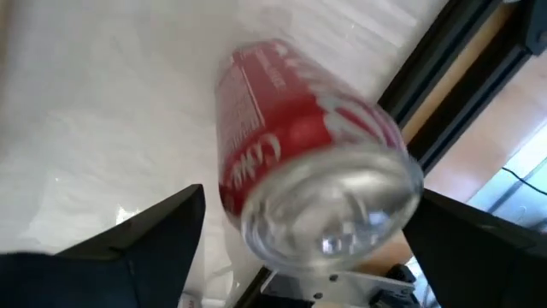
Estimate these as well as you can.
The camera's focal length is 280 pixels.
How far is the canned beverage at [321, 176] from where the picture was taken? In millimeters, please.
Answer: ~67 millimeters.
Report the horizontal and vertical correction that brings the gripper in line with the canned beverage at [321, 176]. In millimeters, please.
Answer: Right 1 millimeter, up 27 millimeters.
